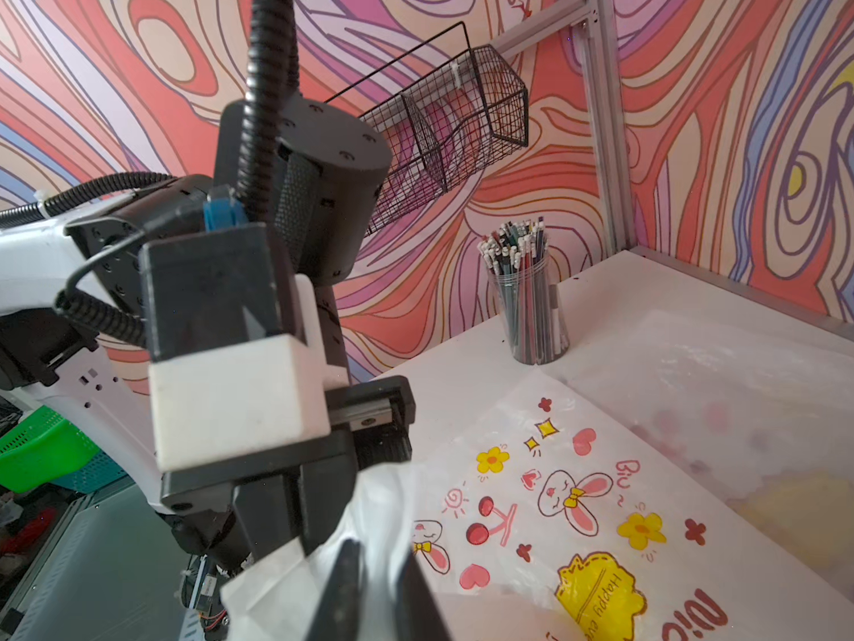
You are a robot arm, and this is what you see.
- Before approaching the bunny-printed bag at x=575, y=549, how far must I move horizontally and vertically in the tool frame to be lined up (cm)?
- Right 18.9 cm / down 23.6 cm.
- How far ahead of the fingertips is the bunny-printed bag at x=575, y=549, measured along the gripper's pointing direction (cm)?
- 17.9 cm.
